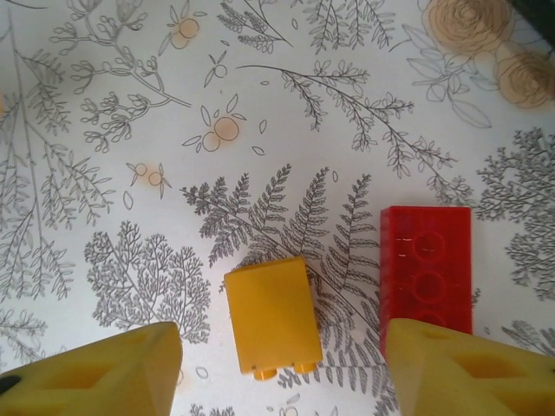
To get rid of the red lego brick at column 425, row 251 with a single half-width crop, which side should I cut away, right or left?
right

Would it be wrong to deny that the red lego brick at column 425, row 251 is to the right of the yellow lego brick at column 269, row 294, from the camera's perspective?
yes

